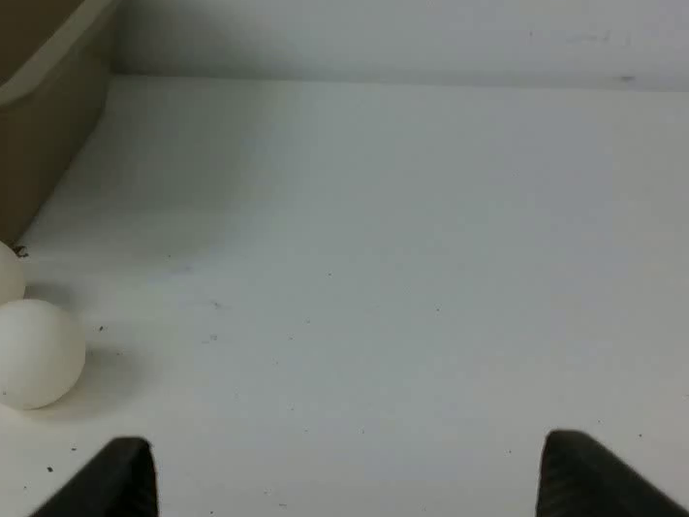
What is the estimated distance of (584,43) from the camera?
0.579 m

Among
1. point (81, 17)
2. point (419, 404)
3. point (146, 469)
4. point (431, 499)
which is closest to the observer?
point (146, 469)

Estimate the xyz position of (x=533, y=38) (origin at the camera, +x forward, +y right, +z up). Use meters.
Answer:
(0.576, 0.122, 0.143)

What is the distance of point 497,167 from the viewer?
50.1 cm

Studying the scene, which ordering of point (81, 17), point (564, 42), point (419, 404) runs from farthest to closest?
point (564, 42) > point (81, 17) > point (419, 404)

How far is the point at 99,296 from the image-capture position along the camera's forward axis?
388 millimetres

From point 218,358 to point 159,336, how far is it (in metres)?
0.029

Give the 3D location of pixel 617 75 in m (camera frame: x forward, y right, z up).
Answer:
(0.592, 0.181, 0.121)

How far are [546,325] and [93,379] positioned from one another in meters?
0.193

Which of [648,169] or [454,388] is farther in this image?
[648,169]

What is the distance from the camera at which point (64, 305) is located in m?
0.383

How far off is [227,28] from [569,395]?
34.3cm

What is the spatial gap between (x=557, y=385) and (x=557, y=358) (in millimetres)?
17

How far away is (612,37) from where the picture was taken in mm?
576

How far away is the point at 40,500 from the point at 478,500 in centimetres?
15.1

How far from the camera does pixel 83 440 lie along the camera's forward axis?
319mm

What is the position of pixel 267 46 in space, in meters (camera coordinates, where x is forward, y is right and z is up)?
(0.580, -0.051, 0.140)

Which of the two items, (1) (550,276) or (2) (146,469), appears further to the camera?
(1) (550,276)

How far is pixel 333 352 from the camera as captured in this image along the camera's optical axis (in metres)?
0.366

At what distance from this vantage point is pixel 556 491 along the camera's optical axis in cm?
11.0

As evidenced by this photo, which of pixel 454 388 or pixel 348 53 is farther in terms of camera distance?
pixel 348 53

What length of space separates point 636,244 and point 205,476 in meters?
0.251

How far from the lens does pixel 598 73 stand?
59.1 centimetres
